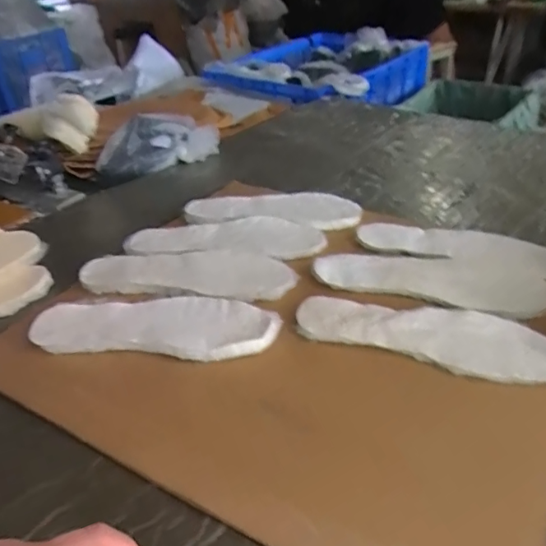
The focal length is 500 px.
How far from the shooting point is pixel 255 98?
1378 mm

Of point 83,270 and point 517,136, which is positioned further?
point 517,136

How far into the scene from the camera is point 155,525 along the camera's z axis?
1.365ft

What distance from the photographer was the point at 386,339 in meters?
0.553

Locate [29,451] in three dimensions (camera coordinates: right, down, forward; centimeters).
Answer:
(-23.3, 17.1, 48.2)

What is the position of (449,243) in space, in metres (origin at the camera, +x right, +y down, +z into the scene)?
(0.240, -0.040, 0.688)

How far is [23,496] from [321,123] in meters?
0.926

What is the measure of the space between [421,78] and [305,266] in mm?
1221

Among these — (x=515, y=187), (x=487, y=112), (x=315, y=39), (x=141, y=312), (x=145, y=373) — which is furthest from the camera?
(x=315, y=39)

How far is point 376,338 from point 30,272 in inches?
18.85

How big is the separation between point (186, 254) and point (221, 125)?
0.566 meters

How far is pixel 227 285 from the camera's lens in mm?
650

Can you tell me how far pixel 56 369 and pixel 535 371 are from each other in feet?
1.659

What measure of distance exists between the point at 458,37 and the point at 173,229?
2.380 m

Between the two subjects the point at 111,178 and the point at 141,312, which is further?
the point at 111,178

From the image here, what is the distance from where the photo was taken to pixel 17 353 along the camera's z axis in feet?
1.900

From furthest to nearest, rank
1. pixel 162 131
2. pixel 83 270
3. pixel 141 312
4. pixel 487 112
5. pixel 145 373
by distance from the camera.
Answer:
pixel 487 112 → pixel 162 131 → pixel 83 270 → pixel 141 312 → pixel 145 373

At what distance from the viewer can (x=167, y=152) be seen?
989 millimetres

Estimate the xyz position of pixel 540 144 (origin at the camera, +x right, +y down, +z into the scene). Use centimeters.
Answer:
(53.3, -25.6, 100.5)

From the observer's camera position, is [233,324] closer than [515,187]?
Yes

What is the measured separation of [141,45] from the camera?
4.971 ft

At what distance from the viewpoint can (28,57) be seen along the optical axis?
2461 mm

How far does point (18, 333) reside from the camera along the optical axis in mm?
600
